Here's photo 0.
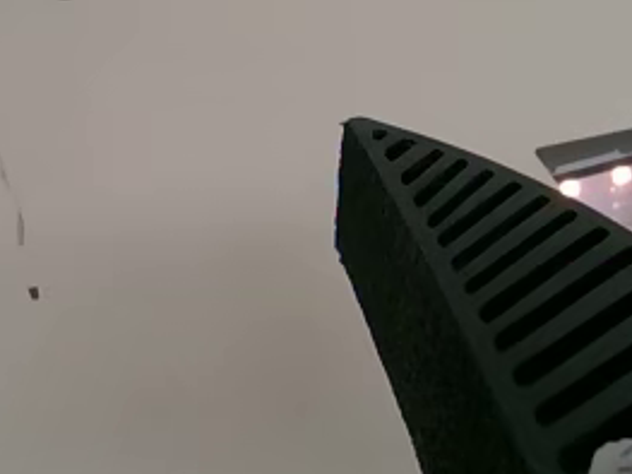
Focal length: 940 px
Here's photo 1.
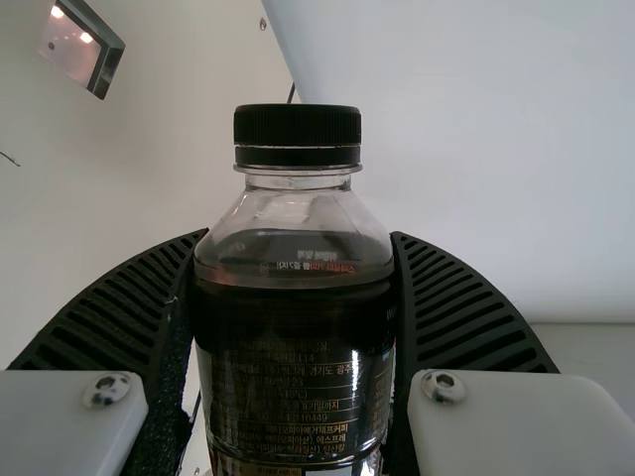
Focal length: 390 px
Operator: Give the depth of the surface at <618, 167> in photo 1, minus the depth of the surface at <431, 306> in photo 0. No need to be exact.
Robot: 52 centimeters
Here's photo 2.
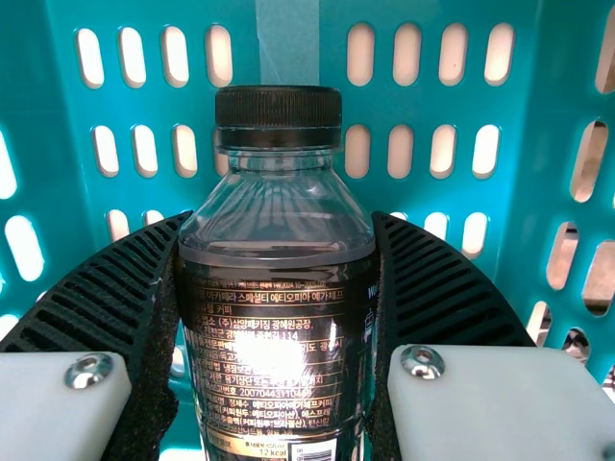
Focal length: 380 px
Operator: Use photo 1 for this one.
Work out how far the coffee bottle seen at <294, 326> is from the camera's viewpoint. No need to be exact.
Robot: 9 centimeters
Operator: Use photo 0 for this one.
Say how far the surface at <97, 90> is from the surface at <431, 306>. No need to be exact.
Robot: 36 centimeters
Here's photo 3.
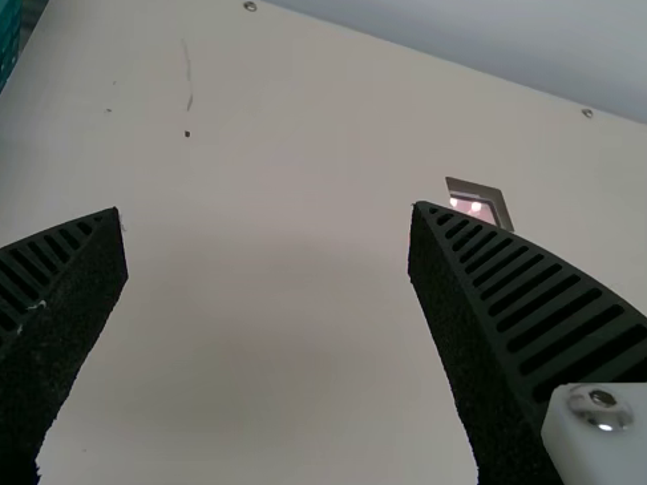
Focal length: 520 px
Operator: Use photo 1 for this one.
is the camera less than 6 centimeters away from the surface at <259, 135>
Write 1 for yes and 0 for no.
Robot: 0
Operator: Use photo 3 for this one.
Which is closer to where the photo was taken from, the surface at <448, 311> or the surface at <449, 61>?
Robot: the surface at <448, 311>
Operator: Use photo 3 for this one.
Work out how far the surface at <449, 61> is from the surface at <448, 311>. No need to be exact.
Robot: 52 centimeters
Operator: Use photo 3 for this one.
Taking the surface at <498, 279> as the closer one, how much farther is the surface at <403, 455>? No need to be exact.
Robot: 21 centimeters
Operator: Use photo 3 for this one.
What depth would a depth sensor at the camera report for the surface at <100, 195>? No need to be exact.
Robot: 32 centimeters
